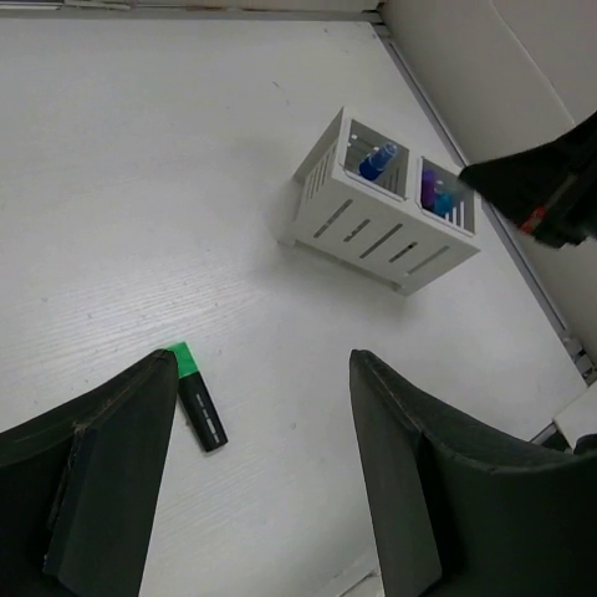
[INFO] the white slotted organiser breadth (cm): 14.4
